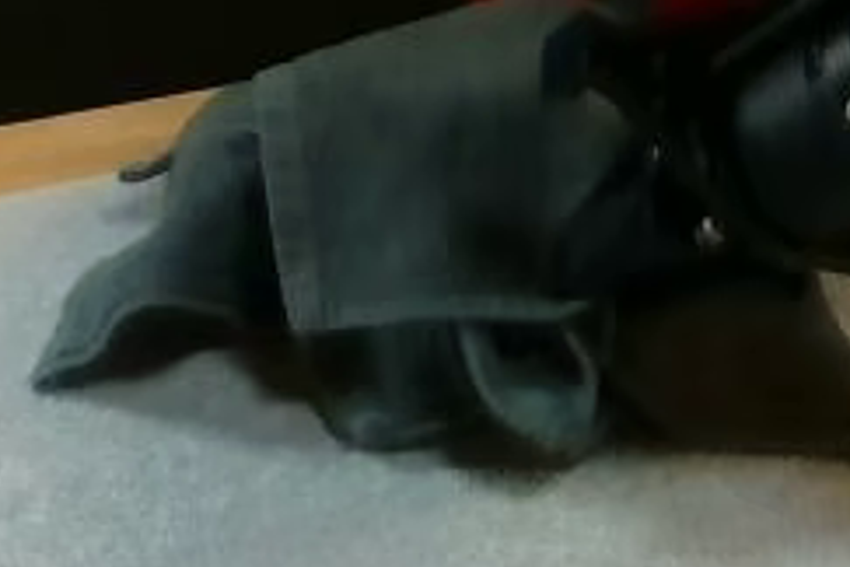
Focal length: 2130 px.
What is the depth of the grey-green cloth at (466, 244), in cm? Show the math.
True span ≈ 15.1 cm
Edge pixels: (464, 445), (469, 7)
Span in pixels = √((469 - 464)² + (445 - 7)²) = 438 px
Depth = focal length · true span / span in pixels = 2130 · 15.1 / 438 = 73.4 cm
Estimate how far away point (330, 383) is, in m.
0.734
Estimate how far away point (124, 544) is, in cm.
66.6
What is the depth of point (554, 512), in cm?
71.4
